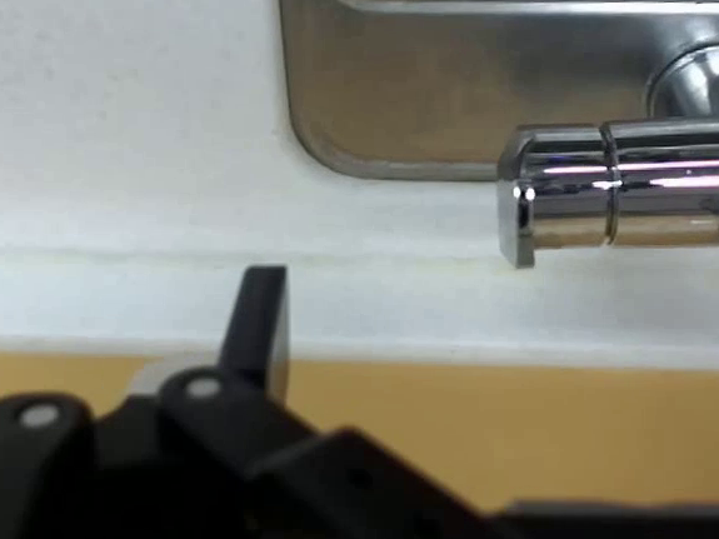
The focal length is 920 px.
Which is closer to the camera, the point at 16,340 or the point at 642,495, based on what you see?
the point at 642,495

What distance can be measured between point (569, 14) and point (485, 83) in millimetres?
46

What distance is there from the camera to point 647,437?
40.0 centimetres

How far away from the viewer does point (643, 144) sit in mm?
339

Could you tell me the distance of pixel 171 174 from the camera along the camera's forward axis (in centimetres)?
42.6

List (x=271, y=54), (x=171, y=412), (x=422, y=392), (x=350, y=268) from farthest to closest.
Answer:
(x=350, y=268)
(x=422, y=392)
(x=271, y=54)
(x=171, y=412)

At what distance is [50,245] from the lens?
1.508 ft

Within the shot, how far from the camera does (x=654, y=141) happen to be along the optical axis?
0.340m

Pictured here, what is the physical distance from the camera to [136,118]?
0.406m

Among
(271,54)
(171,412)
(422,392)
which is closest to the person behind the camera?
(171,412)

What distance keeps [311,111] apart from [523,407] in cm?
16.1

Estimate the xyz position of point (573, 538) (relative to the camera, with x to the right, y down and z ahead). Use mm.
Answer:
(21, 27, 94)

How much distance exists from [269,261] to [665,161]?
0.204 metres

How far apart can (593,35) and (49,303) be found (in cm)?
28.3

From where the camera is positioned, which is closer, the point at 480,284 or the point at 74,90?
the point at 74,90

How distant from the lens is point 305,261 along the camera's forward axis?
456 millimetres

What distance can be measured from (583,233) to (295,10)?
148 millimetres

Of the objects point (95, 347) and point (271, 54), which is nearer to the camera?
point (271, 54)

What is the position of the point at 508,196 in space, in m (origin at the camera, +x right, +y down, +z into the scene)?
(0.056, -0.028, 0.346)

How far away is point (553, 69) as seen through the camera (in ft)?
1.292

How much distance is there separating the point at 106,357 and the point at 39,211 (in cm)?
7.9

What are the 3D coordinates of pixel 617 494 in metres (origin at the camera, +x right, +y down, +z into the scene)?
(0.106, 0.092, 0.383)

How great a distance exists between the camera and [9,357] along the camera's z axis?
438 mm
